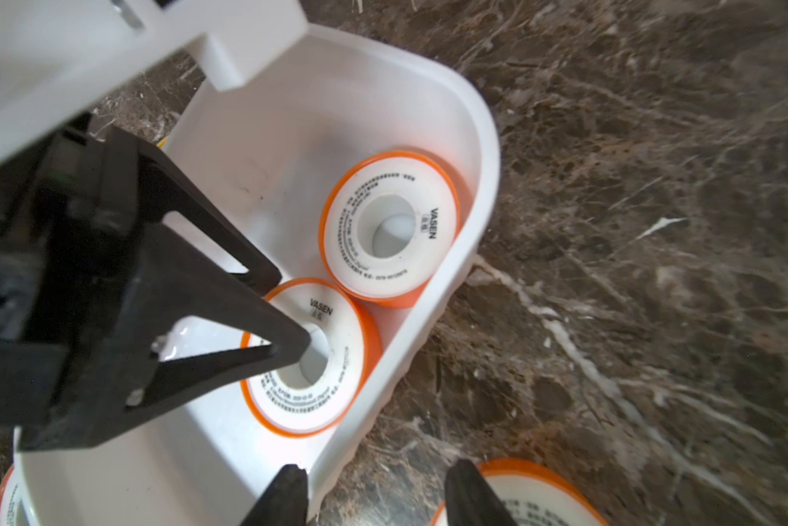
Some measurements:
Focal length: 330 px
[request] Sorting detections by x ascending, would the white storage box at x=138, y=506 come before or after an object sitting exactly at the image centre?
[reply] before
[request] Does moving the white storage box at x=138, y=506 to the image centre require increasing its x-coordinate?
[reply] yes
